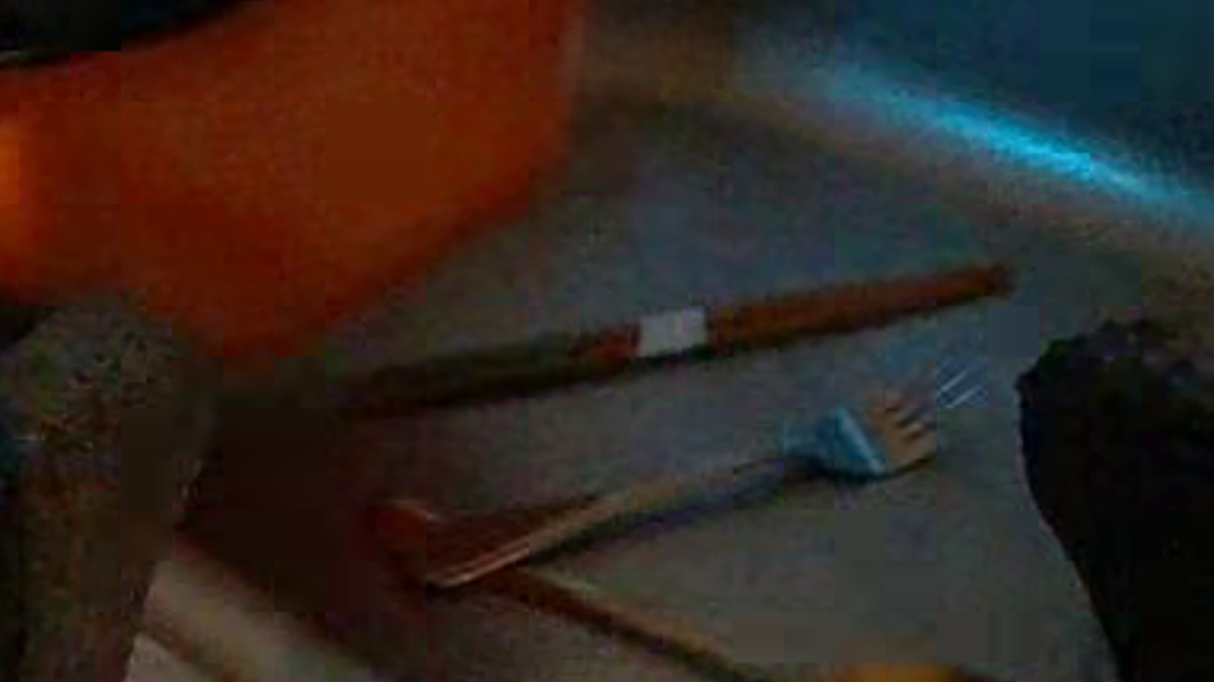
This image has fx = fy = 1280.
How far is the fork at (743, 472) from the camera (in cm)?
38.4
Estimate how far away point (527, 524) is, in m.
0.37
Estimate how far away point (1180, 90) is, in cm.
40.9
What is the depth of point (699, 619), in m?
0.35
